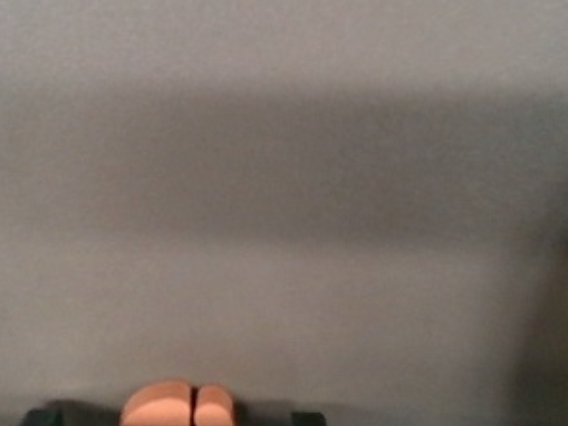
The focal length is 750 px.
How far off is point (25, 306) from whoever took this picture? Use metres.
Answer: 0.150 metres.
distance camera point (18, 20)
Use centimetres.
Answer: 13.4 centimetres.
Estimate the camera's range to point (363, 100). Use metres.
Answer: 0.144 metres.
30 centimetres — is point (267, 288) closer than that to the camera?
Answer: Yep.
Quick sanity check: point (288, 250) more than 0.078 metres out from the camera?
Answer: Yep.
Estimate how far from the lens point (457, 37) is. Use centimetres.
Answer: 14.2 centimetres.
